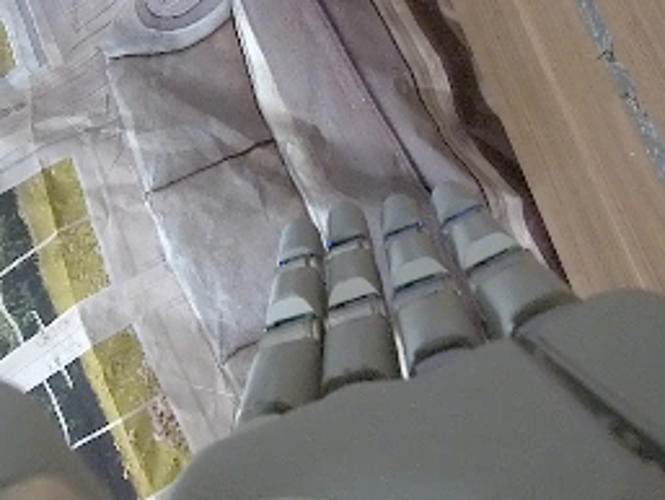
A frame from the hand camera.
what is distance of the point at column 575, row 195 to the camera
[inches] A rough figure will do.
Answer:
18 inches
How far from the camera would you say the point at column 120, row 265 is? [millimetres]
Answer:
578 millimetres
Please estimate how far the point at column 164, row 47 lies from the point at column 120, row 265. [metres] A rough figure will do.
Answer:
0.26 metres
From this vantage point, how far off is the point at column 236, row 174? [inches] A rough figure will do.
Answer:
24 inches
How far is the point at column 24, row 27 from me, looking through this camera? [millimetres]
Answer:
729 millimetres
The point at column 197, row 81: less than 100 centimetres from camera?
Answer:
Yes
